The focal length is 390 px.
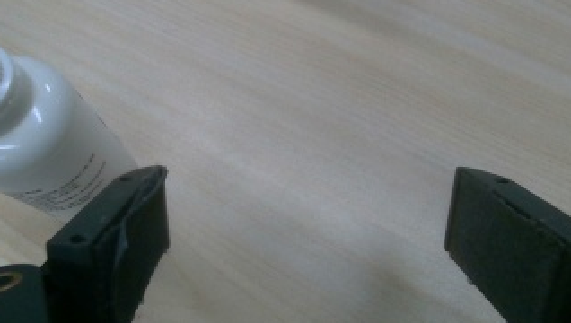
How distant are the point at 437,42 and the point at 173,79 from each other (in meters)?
0.105

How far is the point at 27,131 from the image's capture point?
0.262 ft

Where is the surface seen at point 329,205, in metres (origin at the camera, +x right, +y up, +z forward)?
(0.015, -0.015, 0.132)

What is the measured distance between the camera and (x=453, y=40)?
157mm

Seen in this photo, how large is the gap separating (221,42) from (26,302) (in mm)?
120

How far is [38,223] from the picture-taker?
0.126 meters

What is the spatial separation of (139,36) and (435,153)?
0.122 meters

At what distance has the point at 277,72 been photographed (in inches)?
5.88

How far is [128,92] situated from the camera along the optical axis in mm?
144

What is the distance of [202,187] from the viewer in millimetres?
132

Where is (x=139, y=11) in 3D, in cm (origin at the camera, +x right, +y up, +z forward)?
(-6.0, 6.2, 15.7)

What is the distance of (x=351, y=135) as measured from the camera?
14.1 cm

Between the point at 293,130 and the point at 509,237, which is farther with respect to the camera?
the point at 293,130

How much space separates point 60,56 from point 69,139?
81 millimetres

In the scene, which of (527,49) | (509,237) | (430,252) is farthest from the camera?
(527,49)

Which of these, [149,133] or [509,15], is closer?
[149,133]

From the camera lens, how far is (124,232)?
7.0cm

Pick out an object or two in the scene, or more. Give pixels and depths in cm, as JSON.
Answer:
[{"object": "small white bottle", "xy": [26, 149], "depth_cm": 8.0}]
